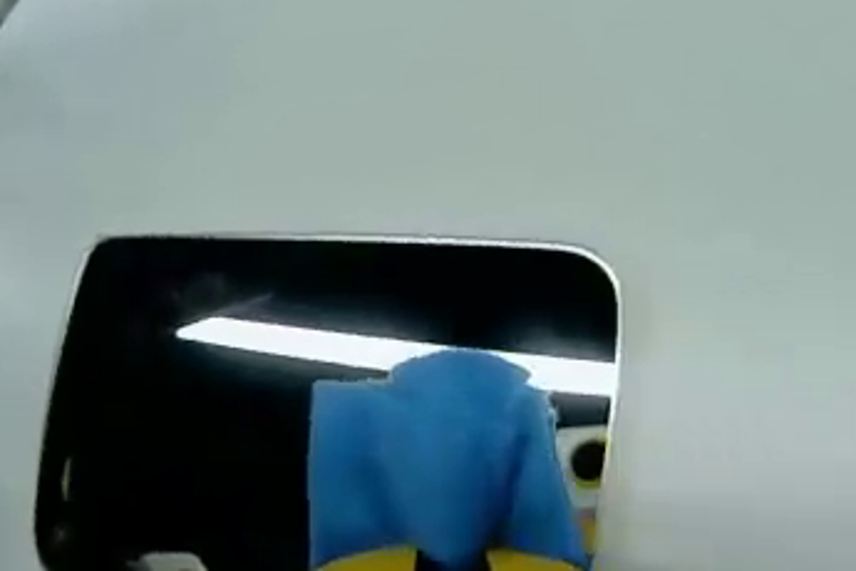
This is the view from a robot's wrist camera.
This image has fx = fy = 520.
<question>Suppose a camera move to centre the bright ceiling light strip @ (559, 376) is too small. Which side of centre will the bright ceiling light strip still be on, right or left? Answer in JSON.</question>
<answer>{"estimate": "right"}</answer>
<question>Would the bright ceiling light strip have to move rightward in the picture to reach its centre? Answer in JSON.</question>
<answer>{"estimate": "no"}</answer>
